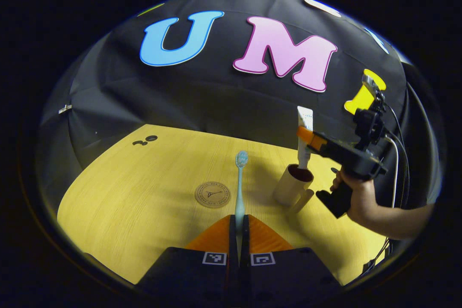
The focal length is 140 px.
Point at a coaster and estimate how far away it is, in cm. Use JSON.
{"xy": [212, 194], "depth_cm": 31.3}
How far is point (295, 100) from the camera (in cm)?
44.7
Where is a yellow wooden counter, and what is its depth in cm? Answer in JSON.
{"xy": [138, 201], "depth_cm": 23.4}
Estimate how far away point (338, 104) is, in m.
0.426
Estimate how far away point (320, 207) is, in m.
0.316
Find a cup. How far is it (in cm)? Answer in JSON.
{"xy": [292, 185], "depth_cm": 28.6}
